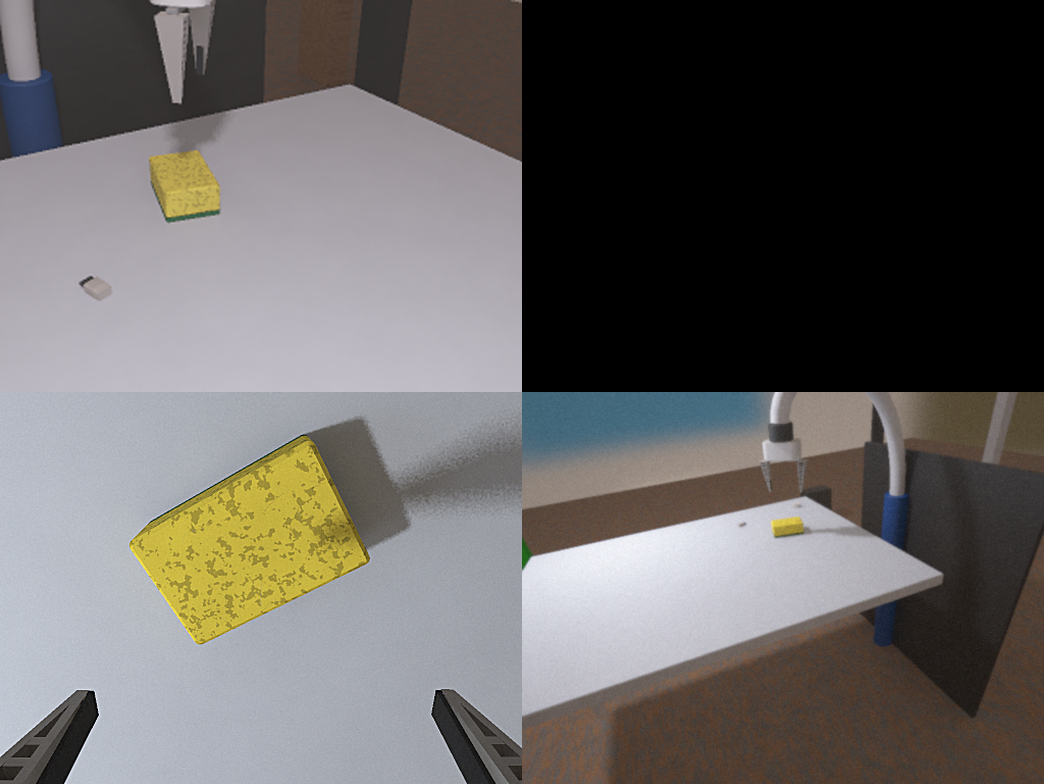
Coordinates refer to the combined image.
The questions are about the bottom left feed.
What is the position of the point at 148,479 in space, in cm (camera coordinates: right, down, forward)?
(-5.9, -5.7, 23.7)

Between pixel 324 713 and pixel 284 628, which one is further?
pixel 324 713

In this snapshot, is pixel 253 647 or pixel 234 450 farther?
pixel 253 647

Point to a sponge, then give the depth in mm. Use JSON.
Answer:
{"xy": [251, 542], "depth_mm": 208}

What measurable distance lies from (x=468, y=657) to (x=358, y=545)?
12.1 cm

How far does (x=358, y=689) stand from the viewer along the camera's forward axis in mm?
285

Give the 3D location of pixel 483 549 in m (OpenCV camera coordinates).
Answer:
(0.122, -0.021, 0.247)

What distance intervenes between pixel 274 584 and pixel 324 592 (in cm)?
5.3

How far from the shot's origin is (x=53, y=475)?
23.7 centimetres

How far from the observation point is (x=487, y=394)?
0.217 meters

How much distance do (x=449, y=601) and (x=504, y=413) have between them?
102mm

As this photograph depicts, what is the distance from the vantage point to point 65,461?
234 millimetres

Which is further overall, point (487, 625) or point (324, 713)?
point (324, 713)

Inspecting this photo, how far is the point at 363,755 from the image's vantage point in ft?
1.003

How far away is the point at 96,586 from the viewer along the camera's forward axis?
261mm

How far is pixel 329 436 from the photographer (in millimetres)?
226

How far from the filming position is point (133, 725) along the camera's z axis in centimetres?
30.0

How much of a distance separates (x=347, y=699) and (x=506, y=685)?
0.099 m
